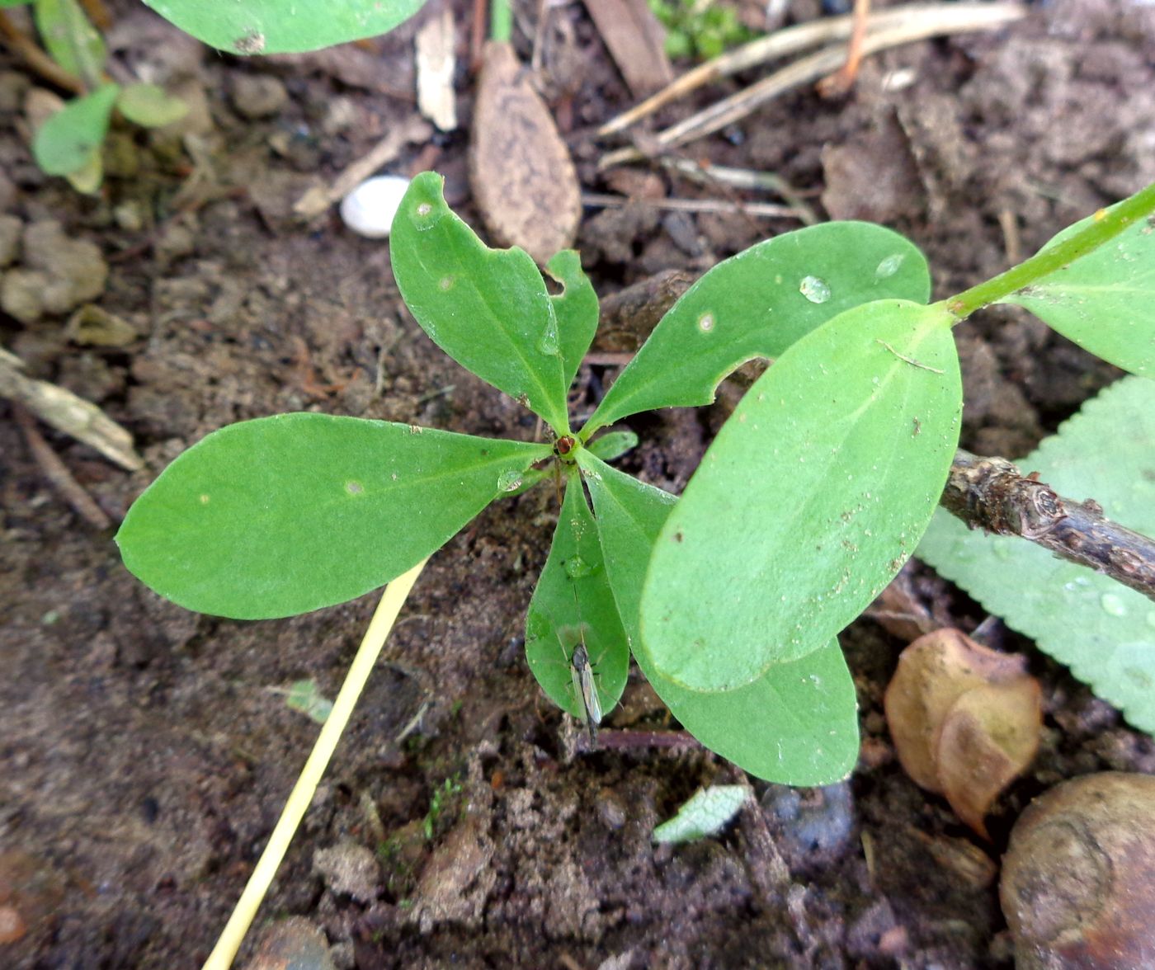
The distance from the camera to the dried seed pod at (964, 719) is 7 cm.
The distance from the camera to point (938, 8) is 10 cm.
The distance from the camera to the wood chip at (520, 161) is 9 cm.
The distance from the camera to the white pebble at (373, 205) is 9 cm.
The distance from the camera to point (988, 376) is 9 cm.
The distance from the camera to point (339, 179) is 9 cm.
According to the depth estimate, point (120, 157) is 9 cm from the camera.
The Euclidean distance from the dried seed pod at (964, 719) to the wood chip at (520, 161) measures 6 cm.
